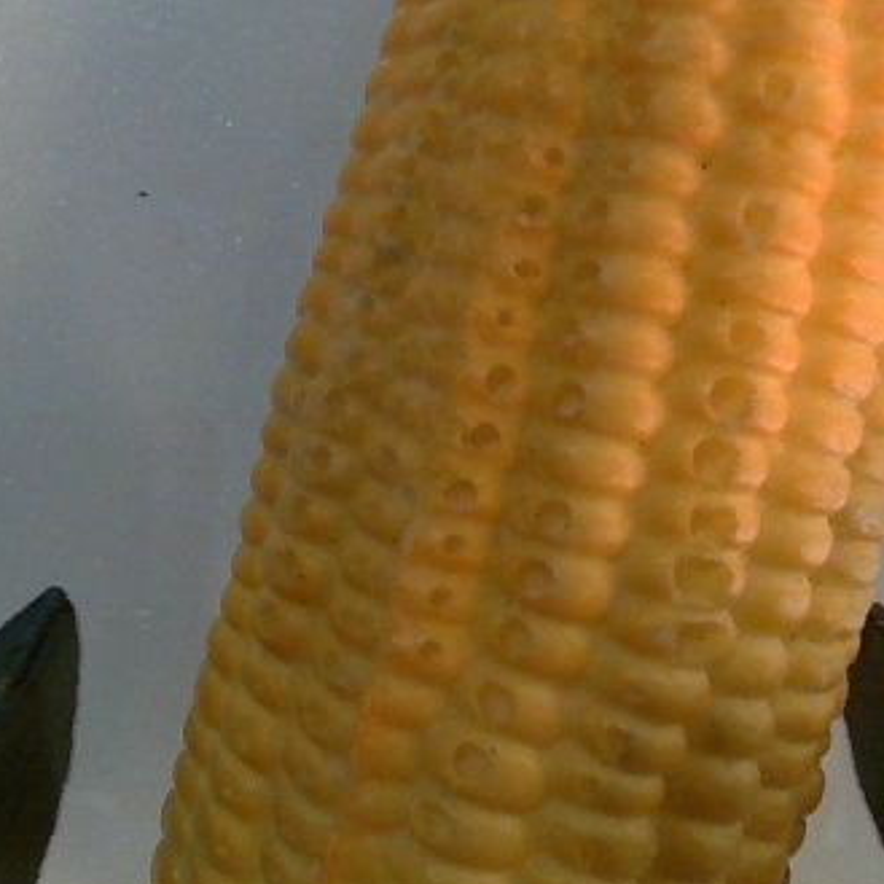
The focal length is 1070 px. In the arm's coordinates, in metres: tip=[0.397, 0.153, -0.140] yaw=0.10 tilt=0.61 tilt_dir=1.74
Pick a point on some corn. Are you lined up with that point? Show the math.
Corn: at (536, 638)
Going straight down, the gripper lands at: (455, 636)
Offset right in the picture ≈ 0.004 m
Offset up in the picture ≈ 0.004 m
Picture right, in the arm's axes = (cos(yaw), sin(yaw)) = (cos(0.10), sin(0.10)) = (0.995, 0.100)
Picture up, in the arm's axes = (-sin(yaw), cos(yaw)) = (-0.100, 0.995)
Move = offset right * picture right + offset up * picture up = 0.004 * (0.995, 0.100) + 0.004 * (-0.100, 0.995) = (0.004, 0.004) m
Goal = tip + move = (0.397, 0.153) + (0.004, 0.004) = (0.401, 0.157) m
Distance to move = sqrt(0.004^2 + 0.004^2) = 0.006 m
Lined up (within 0.02 m)? 0.006 < 0.02, so yes
